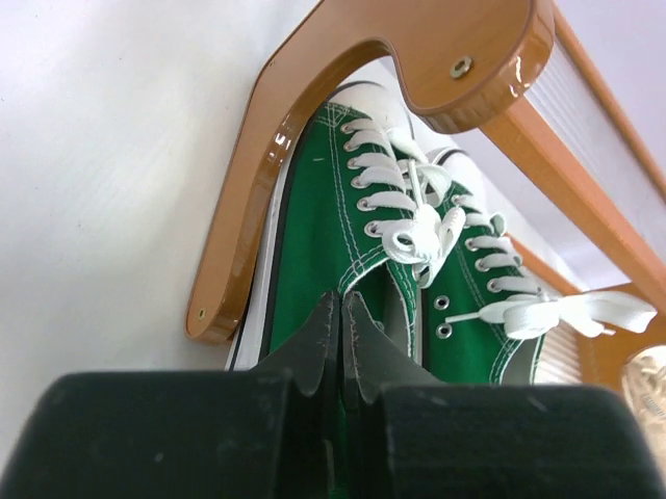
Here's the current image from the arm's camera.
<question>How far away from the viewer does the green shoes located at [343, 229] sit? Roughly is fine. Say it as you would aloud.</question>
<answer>sixteen centimetres</answer>
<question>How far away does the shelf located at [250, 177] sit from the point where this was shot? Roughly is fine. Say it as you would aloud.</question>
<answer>twenty centimetres</answer>
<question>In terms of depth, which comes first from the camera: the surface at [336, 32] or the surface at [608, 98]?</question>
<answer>the surface at [336, 32]</answer>
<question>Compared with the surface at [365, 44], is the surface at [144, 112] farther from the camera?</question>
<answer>yep</answer>
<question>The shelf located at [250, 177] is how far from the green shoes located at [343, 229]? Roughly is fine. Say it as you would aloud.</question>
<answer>seven centimetres</answer>
